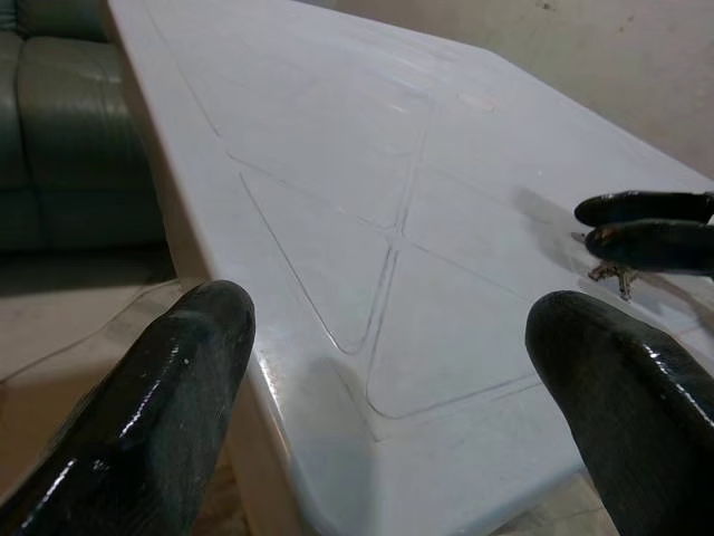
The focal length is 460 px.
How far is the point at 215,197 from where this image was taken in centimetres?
22.9

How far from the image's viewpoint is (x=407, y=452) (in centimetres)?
14.6

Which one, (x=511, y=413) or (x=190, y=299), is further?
(x=511, y=413)

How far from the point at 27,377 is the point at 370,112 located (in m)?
0.823

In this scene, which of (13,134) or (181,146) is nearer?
(181,146)

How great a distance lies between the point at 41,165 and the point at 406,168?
796 mm

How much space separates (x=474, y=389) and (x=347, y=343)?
0.175 ft

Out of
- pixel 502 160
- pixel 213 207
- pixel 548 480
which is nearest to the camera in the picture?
pixel 548 480

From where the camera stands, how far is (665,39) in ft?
2.800

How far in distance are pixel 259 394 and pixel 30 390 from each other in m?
0.893

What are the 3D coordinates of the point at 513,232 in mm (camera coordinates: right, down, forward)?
(103, -24, 301)

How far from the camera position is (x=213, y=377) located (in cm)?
7.8

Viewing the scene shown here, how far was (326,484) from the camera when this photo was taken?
0.130m

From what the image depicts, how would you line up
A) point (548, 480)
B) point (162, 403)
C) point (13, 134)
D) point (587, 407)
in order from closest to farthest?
1. point (162, 403)
2. point (587, 407)
3. point (548, 480)
4. point (13, 134)

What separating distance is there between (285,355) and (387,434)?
0.147 ft

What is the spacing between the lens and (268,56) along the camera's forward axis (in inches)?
17.99

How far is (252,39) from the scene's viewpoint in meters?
0.489

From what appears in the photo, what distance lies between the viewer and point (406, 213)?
0.903 feet

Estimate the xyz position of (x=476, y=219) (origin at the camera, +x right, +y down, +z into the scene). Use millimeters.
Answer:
(78, -33, 300)

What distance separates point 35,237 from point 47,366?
26.3 cm

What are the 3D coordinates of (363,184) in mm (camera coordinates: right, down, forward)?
(2, -54, 289)

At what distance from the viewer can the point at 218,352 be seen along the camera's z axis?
0.260ft
